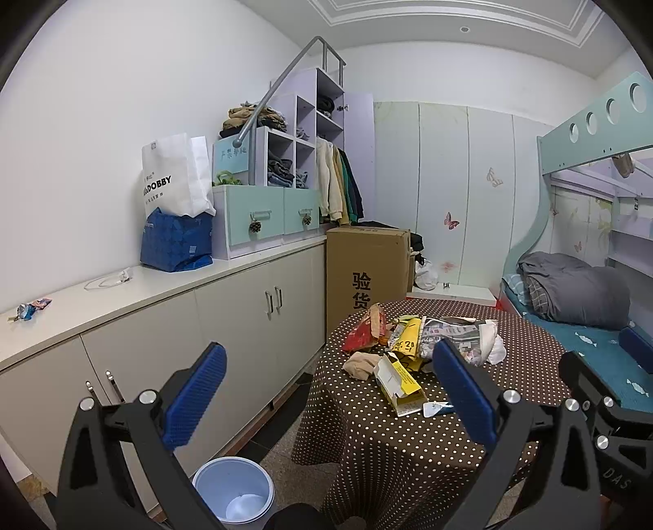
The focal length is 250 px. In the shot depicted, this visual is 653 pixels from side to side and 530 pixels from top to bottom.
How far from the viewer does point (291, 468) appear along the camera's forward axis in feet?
2.537

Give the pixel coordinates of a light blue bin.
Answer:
(234, 489)

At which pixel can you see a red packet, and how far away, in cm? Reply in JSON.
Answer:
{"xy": [365, 333], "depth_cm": 45.3}

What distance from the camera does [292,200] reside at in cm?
126.3

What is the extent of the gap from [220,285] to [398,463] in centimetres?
72.9

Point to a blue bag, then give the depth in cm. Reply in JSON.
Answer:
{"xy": [175, 240], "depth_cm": 75.9}

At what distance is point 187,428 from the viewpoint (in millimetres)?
68

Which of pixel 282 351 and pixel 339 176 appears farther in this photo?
pixel 339 176

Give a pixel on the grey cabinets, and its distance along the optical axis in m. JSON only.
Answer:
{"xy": [245, 327], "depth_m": 0.910}

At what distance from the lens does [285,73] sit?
1.079 m

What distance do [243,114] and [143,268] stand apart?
863 mm

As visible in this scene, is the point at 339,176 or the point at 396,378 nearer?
the point at 396,378

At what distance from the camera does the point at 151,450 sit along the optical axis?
0.139 ft

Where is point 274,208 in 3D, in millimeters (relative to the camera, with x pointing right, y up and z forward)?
(-253, 292, 1141)

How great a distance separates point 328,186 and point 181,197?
0.956 metres

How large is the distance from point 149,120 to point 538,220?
249.4 cm

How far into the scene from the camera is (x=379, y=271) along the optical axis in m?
1.337

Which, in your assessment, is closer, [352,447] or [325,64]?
[352,447]

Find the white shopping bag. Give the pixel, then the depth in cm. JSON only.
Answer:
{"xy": [174, 175], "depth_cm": 72.5}

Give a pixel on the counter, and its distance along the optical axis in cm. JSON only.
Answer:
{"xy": [123, 291], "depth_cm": 55.4}

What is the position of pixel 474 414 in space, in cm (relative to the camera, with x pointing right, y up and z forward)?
(5.2, -5.1, 6.7)

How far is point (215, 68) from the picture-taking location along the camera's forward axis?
988 millimetres

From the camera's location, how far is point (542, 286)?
1032mm
